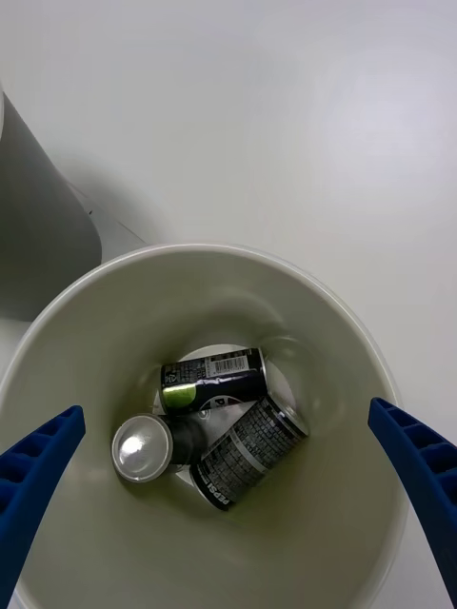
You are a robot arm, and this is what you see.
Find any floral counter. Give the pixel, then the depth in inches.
I can't spot any floral counter.
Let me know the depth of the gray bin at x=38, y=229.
I'd say 12 in.
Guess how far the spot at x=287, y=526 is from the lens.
Somewhere near 10 in.
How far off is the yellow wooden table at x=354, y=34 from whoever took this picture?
I don't see a yellow wooden table.
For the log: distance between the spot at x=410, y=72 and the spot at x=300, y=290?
~17 in
